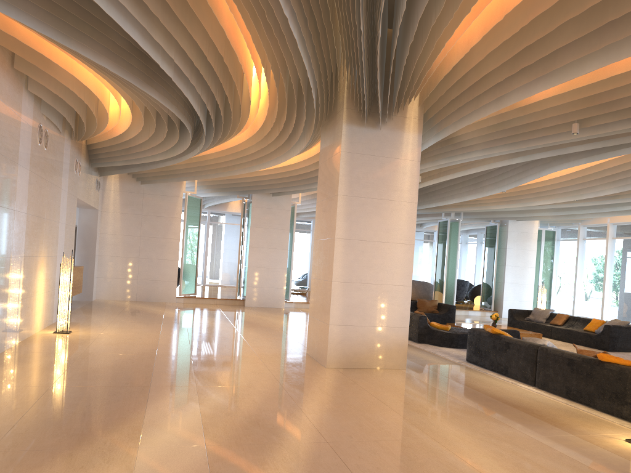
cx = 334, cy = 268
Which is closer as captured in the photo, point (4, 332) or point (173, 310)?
point (4, 332)

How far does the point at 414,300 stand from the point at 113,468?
18855 millimetres

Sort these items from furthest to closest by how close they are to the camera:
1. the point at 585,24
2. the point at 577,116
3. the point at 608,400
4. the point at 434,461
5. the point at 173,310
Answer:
the point at 173,310 → the point at 577,116 → the point at 608,400 → the point at 585,24 → the point at 434,461

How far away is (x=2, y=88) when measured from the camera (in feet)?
22.2

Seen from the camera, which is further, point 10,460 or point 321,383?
point 321,383

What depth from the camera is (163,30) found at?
5540 millimetres

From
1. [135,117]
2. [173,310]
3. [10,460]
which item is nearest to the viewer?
[10,460]

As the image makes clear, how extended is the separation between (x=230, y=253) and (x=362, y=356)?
17.3 meters

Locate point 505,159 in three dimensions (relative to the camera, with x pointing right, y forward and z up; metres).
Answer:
(3.08, 9.85, 1.95)

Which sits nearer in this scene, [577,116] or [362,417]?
[362,417]

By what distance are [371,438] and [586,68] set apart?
13.3 feet

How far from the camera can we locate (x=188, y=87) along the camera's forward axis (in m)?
7.03

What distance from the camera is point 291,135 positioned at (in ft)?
33.1

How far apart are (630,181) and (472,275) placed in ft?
51.5

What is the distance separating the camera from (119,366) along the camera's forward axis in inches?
277

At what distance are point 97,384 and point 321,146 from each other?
197 inches

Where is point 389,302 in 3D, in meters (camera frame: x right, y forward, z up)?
(0.82, 8.11, -0.51)

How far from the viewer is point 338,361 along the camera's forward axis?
7908mm

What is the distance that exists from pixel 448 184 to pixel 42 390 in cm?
1157

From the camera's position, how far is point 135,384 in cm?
614

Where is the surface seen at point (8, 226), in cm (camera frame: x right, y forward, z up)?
(-439, 736, 56)

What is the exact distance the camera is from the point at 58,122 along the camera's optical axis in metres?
9.64

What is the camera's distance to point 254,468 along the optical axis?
12.8 feet
